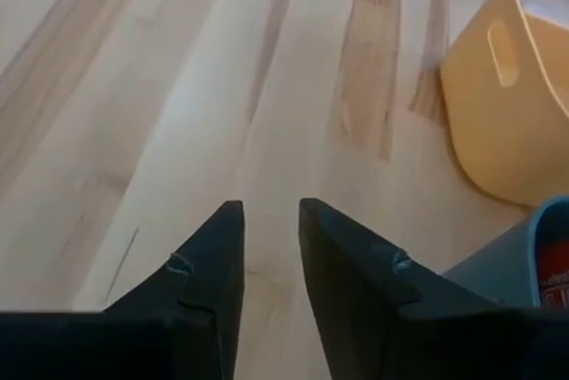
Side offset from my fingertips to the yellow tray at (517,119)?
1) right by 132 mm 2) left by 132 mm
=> 1) right by 132 mm
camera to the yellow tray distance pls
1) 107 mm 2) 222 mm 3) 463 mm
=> 2) 222 mm
